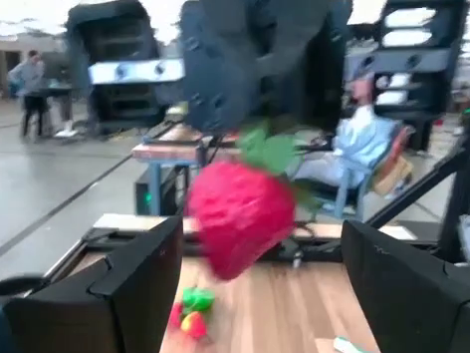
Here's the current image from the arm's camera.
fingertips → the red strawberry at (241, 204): 27mm
